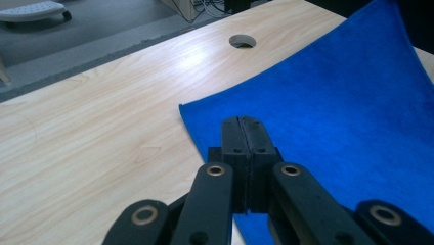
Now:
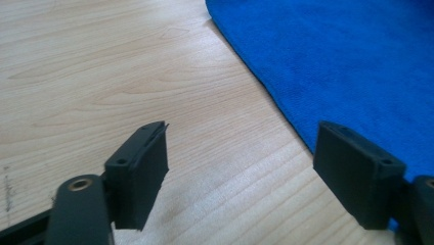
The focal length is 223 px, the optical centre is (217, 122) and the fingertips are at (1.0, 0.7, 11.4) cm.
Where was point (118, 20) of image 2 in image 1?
[95, 147]
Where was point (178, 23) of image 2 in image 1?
[150, 141]
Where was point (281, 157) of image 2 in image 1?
out of view
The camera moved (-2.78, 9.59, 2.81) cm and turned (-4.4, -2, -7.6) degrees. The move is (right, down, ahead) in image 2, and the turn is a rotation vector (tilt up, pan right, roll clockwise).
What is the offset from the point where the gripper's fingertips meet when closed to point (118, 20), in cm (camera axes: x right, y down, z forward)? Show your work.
Match in image 1: (95, 147)
Lens distortion: small
Corrected for the turn = (95, 147) rotated by (4.4, 2, 7.6) degrees = (104, 114)
Disparity in y = 114 - 20 = 94 px
Pixels from centre = 114 - 122 = -8 px
Depth = (focal length * move down - pixels from centre * move ahead) / disparity = (223 * 9.59 - (-8) * 2.81) / 94 = (2138.57 - (-22.48)) / 94 = 2161.05 / 94 = 23.0 cm
Right of the camera = (x - centre x) * depth / focal length = (118 - 217) * 23.0 / 223 = -10.2 cm
Down from the camera = (y - centre y) * depth / focal length = (20 - 122) * 23.0 / 223 = -10.5 cm
Offset = (right, down, depth) - fingertips = (-10.2, -10.5, 23.0) - (1.0, 0.7, 11.4) = (-11.2, -11.2, 11.6) cm
Between the fingers? no
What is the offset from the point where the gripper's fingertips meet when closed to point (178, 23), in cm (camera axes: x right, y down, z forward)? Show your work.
Match in image 1: (150, 141)
Lens distortion: small
Corrected for the turn = (150, 141) rotated by (4.4, 2, 7.6) degrees = (158, 115)
Disparity in y = 115 - 23 = 92 px
Pixels from centre = 115 - 122 = -7 px
Depth = (focal length * move down - pixels from centre * move ahead) / disparity = (223 * 9.59 - (-7) * 2.81) / 92 = (2138.57 - (-19.67)) / 92 = 2158.24 / 92 = 23.5 cm
Right of the camera = (x - centre x) * depth / focal length = (178 - 217) * 23.5 / 223 = -4.1 cm
Down from the camera = (y - centre y) * depth / focal length = (23 - 122) * 23.5 / 223 = -10.4 cm
Offset = (right, down, depth) - fingertips = (-4.1, -10.4, 23.5) - (1.0, 0.7, 11.4) = (-5.1, -11.1, 12.1) cm
Between the fingers? no
